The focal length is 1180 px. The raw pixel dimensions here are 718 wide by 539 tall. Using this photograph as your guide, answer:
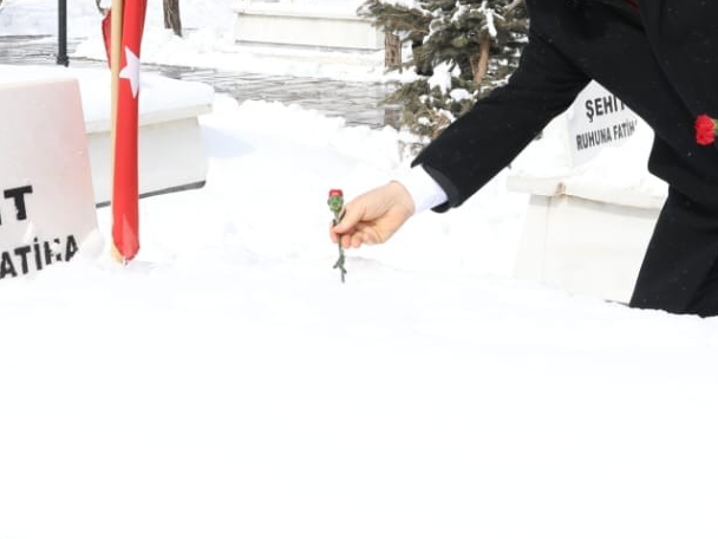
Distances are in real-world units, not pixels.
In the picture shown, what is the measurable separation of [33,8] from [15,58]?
1279 centimetres

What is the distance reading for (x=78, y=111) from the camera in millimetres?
3419

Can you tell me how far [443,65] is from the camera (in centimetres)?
808

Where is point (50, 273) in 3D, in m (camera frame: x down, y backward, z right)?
(0.00, -2.92, -0.74)

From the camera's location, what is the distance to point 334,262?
9.37 feet

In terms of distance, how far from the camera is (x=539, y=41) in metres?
2.67

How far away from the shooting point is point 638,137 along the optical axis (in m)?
5.69

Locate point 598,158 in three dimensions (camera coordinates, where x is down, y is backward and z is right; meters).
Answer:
(-0.51, -5.37, 1.11)

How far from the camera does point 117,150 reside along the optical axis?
348 cm

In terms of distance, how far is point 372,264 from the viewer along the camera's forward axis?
2851 mm

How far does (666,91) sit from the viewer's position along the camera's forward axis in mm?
2473

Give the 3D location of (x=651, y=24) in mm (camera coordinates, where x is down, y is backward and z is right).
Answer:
(-511, -2380, 609)

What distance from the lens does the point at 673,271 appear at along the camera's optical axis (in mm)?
2656
